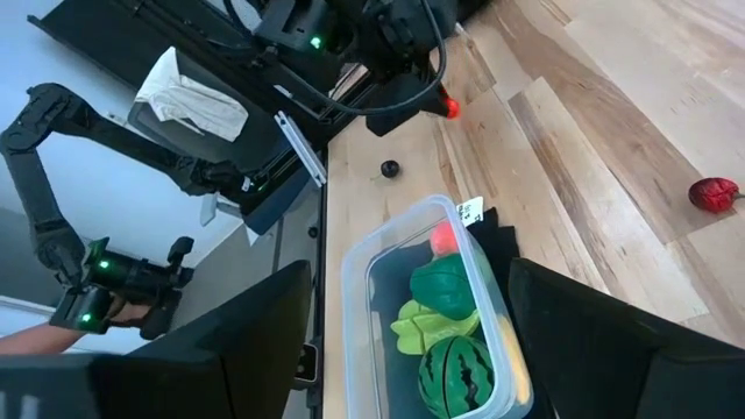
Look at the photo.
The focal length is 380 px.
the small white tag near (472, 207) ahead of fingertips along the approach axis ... 0.265 metres.
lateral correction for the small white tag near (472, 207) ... Right.
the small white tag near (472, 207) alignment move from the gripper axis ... 0.081 metres to the right and 0.077 metres down.
